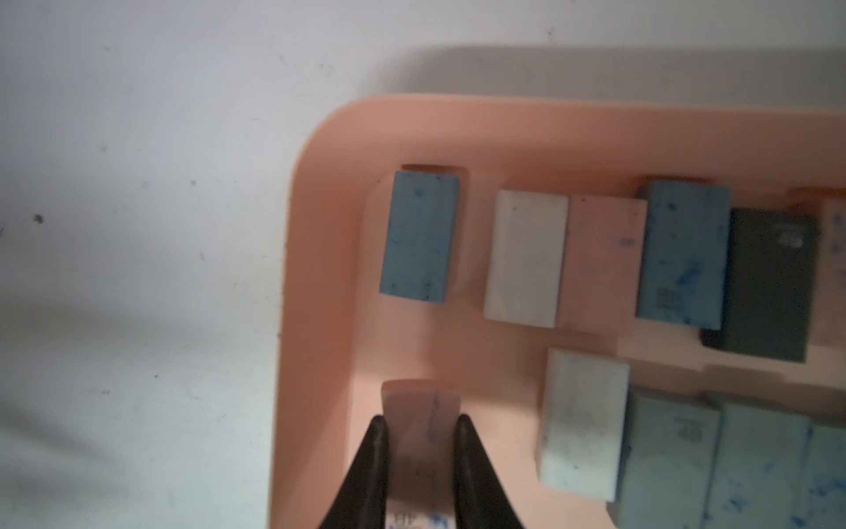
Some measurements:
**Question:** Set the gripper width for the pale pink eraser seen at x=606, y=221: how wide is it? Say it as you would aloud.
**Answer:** Twenty-five millimetres.

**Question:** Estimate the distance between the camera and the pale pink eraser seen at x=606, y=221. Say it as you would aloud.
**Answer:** One hundred two millimetres.

